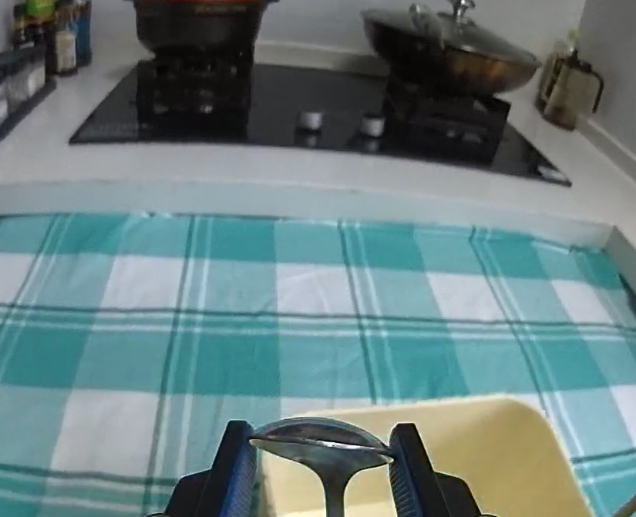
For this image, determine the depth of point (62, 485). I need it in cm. The depth is 27.3 centimetres.
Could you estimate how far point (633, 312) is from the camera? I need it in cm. 54.0 centimetres or so.
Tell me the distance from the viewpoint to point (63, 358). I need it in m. About 0.362 metres.
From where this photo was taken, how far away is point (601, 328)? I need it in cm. 49.8 centimetres or so.
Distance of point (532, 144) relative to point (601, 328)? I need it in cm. My estimate is 41.0 centimetres.
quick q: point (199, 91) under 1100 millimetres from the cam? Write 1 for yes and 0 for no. 1
